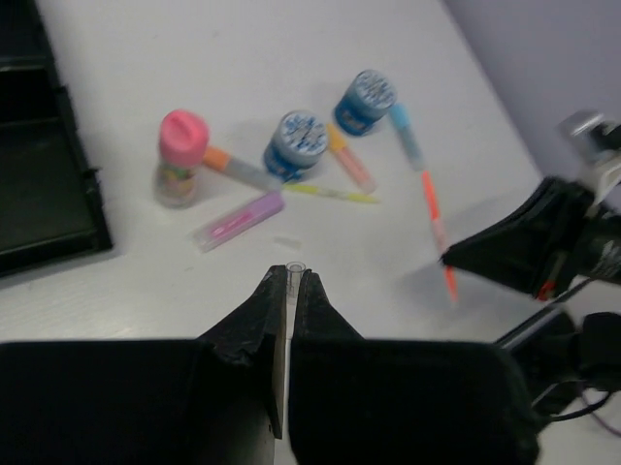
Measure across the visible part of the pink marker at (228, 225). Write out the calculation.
Actual size ≈ 11.4 cm
Edges: (196, 243), (280, 198)
Size in the image = √((280 - 196)² + (243 - 198)²) = 95 px
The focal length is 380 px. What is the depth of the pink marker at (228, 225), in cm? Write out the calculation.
Distance = focal length × actual size / size in the image = 380 × 11.4 / 95 = 45.6 cm
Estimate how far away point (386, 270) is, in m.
0.513
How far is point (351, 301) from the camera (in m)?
0.477
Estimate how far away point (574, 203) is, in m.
0.306
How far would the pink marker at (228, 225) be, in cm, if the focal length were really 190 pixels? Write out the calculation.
Distance = focal length × actual size / size in the image = 190 × 11.4 / 95 = 22.8 cm
